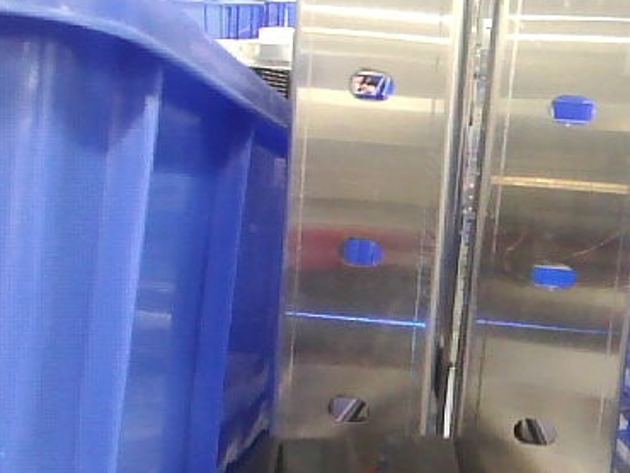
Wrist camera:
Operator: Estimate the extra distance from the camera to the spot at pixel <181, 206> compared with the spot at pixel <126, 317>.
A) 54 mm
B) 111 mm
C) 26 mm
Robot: A
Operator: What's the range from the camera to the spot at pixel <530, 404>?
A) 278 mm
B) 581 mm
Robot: A
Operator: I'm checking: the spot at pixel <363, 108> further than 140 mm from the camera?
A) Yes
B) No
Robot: A
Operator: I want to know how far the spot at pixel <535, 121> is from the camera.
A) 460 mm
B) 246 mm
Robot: B
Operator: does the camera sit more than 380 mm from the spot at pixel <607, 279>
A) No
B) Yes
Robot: A
